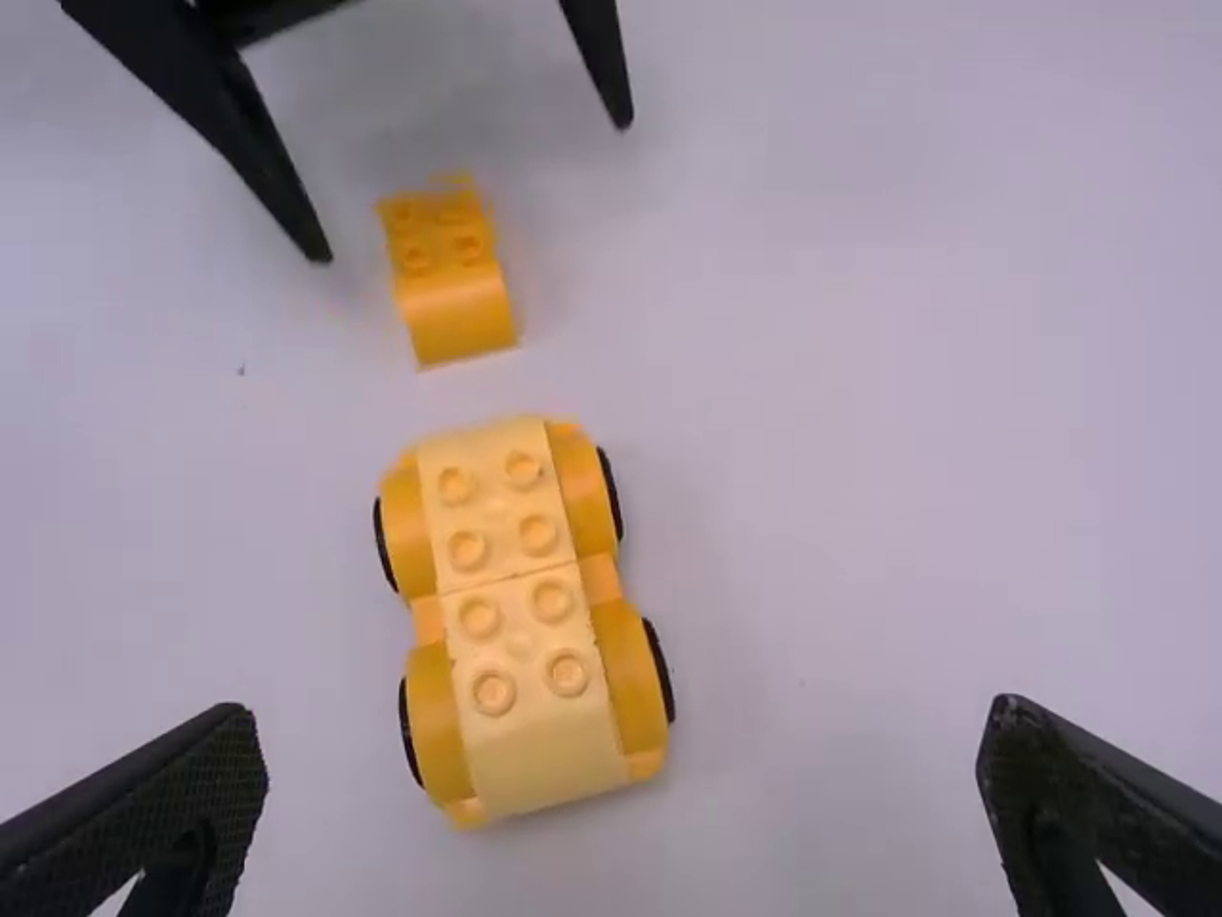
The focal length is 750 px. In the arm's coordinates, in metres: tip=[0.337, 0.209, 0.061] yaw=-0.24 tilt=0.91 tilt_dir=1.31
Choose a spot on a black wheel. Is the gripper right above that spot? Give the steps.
Black wheel: at (655, 648)
Going straight down, the gripper lands at: (609, 777)
Error right in the picture: about 0.011 m
Error up in the picture: about 0.028 m
Picture right, in the arm's axes = (cos(yaw), sin(yaw)) = (cos(-0.24), sin(-0.24)) = (0.971, -0.238)
Picture up, in the arm's axes = (-sin(yaw), cos(yaw)) = (0.238, 0.971)
Move = error right * picture right + error up * picture up = 0.011 * (0.971, -0.238) + 0.028 * (0.238, 0.971) = (0.017, 0.025) m
Goal = tip + move = (0.337, 0.209) + (0.017, 0.025) = (0.354, 0.234) m
Distance to move = sqrt(0.017^2 + 0.025^2) = 0.030 m
Lined up (within 0.02 m)? 0.030 >= 0.02, so no
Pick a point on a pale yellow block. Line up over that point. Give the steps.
Pale yellow block: at (537, 717)
Going straight down, the gripper lands at: (609, 777)
Error right in the picture: about -0.015 m
Error up in the picture: about 0.011 m
Picture right, in the arm's axes = (cos(yaw), sin(yaw)) = (cos(-0.24), sin(-0.24)) = (0.971, -0.238)
Picture up, in the arm's axes = (-sin(yaw), cos(yaw)) = (0.238, 0.971)
Move = error right * picture right + error up * picture up = -0.015 * (0.971, -0.238) + 0.011 * (0.238, 0.971) = (-0.012, 0.014) m
Goal = tip + move = (0.337, 0.209) + (-0.012, 0.014) = (0.325, 0.223) m
Distance to move = sqrt((-0.012)^2 + 0.014^2) = 0.018 m
Lined up before moving (within 0.02 m)? 0.018 < 0.02, so yes
